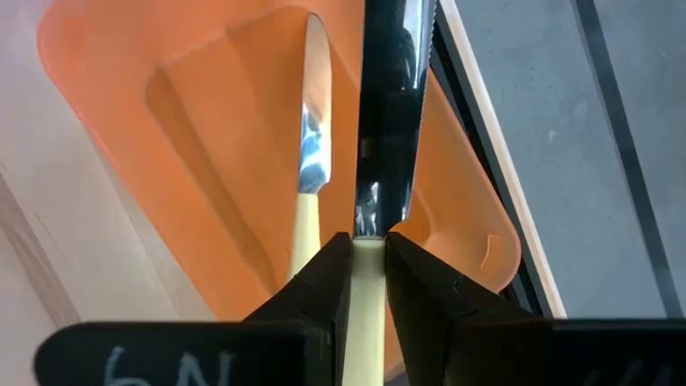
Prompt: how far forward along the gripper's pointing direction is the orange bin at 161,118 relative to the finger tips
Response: ~9.4 cm

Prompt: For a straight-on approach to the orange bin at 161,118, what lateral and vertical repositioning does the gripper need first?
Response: 10.7 cm to the left and 2.7 cm up

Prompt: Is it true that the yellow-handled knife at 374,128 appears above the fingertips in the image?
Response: yes

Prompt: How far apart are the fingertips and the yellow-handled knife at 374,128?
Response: ~3.8 cm

